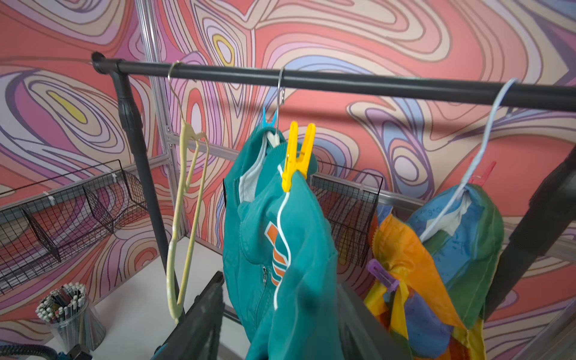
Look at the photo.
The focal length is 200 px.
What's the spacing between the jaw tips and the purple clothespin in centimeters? 13.0cm
